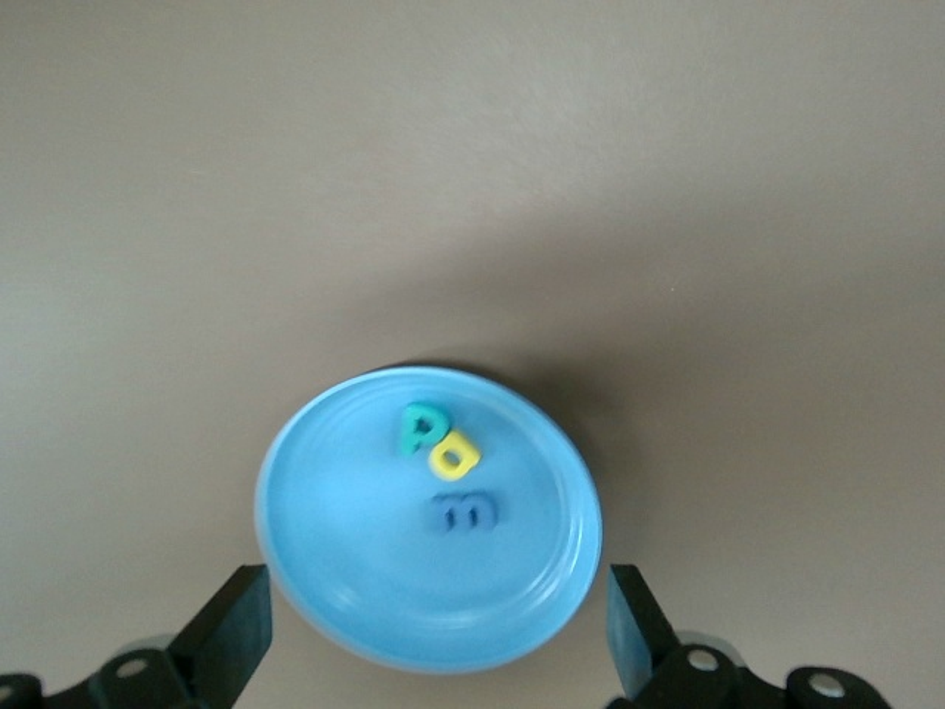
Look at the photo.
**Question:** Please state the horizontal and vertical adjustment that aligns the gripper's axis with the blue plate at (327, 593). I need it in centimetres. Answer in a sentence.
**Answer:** The in-plane displacement from the gripper axis to the blue plate at (327, 593) amounts to 8.3 centimetres left and 9.7 centimetres down.

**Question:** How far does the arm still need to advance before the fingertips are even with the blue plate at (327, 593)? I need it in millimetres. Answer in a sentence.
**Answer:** The blue plate at (327, 593) lies ahead of the gripper tips, along the gripper axis, by 180 millimetres.

